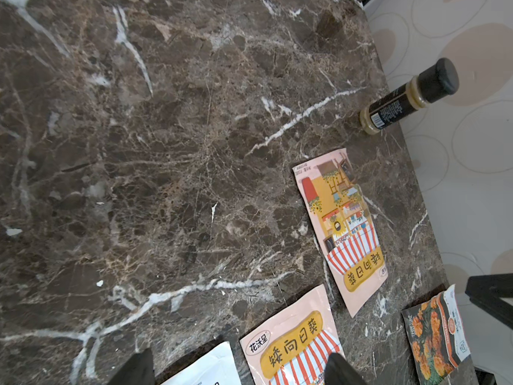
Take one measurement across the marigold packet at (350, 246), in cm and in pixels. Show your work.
True size ≈ 17.3 cm
Opposite edges: (317, 157), (369, 296)
Apparent size = √((369 - 317)² + (296 - 157)²) = 148 px
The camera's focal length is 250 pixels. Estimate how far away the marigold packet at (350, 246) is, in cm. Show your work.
Distance = focal length · true size / apparent size = 250 · 17.3 / 148 = 29.2 cm
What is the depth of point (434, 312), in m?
0.39
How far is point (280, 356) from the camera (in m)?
0.24
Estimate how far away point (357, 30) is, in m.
0.41
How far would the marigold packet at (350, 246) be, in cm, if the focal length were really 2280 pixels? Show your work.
Distance = focal length · true size / apparent size = 2280 · 17.3 / 148 = 266.5 cm
